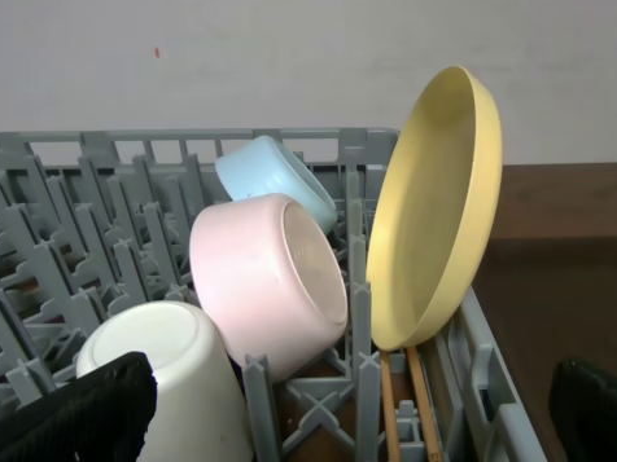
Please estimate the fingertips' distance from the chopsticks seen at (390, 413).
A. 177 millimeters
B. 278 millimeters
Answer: A. 177 millimeters
